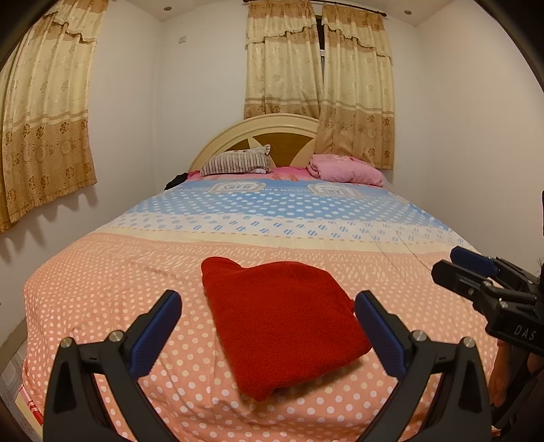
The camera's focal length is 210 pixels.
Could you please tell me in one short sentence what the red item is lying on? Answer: The red item is lying on the bed.
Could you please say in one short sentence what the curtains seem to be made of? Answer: The curtains seem to be made of fabric.
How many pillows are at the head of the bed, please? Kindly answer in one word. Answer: Two
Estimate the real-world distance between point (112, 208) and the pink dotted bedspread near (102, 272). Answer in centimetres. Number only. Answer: 148
